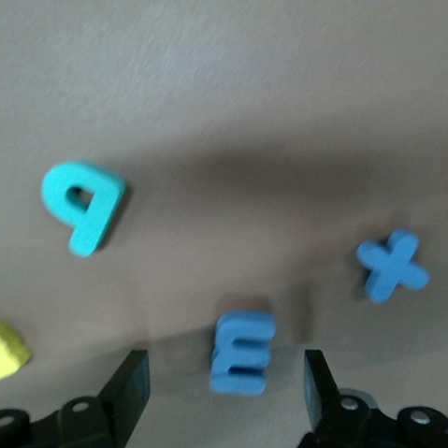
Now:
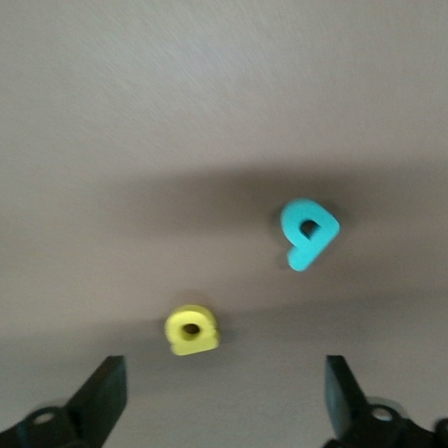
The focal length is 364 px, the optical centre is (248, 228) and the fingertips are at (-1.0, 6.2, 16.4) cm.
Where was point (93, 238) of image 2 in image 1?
out of view
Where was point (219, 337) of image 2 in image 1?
[25, 355]
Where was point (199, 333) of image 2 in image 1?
out of view
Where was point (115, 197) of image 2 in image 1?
out of view
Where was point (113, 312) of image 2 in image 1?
out of view
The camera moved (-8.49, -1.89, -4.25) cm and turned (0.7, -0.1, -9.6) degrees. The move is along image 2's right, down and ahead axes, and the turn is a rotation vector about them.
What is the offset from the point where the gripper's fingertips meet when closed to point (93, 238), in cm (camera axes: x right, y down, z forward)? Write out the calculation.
In image 1: out of view, so can't triangulate
Depth by eye ≈ 17.8 cm
Right of the camera = (x - centre x) × depth / focal length = (93 - 248) × 17.8 / 364 = -7.6 cm
Down from the camera = (y - centre y) × depth / focal length = (238 - 228) × 17.8 / 364 = 0.5 cm
Offset = (right, down, depth) - fingertips = (-7.6, 0.5, 17.8) - (-1.0, 6.2, 16.4) = (-6.6, -5.7, 1.4) cm
Between the fingers? no
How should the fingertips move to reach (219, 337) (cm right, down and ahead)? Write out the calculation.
In image 1: (25, 355)
Lens distortion: small
Without the rotation = (25, 355) rotated by (-0.7, 0.1, 9.6) degrees = (7, 321)
Shift in x = 7 - 219 = -212 px
Pixels from centre = 7 - 248 = -241 px
Depth = (focal length × move right - pixels from centre × move ahead) / shift = (364 × (-8.49) - (-241) × (-4.25)) / (-212) = (-3090.36 - 1024.25) / (-212) = -4114.61 / (-212) = 19.4 cm
Right of the camera = (x - centre x) × depth / focal length = (219 - 248) × 19.4 / 364 = -1.5 cm
Down from the camera = (y - centre y) × depth / focal length = (337 - 228) × 19.4 / 364 = 5.8 cm
Offset = (right, down, depth) - fingertips = (-1.5, 5.8, 19.4) - (-1.0, 6.2, 16.4) = (-0.5, -0.4, 3.0) cm
Between the fingers? no
